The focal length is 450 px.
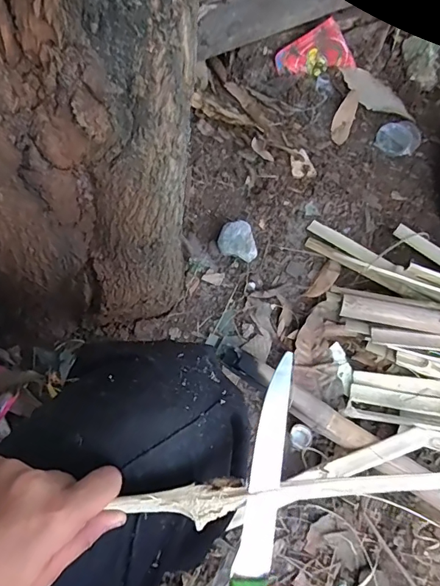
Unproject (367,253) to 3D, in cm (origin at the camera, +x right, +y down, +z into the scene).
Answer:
(28.8, -7.7, 88.5)

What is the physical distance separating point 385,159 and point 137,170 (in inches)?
27.95

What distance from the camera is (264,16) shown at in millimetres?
969

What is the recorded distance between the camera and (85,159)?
47.7 cm

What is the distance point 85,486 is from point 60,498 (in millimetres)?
18

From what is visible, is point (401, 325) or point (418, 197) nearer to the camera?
point (401, 325)

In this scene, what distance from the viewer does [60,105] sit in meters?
0.400

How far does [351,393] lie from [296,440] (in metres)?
0.131

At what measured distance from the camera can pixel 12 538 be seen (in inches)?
9.25

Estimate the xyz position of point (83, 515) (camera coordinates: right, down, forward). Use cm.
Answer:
(-7.8, 12.7, 25.6)

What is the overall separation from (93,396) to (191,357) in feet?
0.240

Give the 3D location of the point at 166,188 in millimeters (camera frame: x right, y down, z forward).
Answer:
(-62, -122, 533)

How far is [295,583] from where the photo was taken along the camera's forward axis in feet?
2.212

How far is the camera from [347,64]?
1.044 meters

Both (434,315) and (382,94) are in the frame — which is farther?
(382,94)

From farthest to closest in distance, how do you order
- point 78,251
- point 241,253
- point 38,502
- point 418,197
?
point 418,197, point 241,253, point 78,251, point 38,502

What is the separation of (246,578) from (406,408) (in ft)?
1.858

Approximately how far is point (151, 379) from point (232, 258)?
598 mm

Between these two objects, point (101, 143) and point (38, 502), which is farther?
point (101, 143)

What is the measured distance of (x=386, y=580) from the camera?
0.672 metres

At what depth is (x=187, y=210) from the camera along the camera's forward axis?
923 mm

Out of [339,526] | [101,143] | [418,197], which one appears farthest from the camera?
[418,197]

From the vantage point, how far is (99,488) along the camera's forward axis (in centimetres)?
26.8
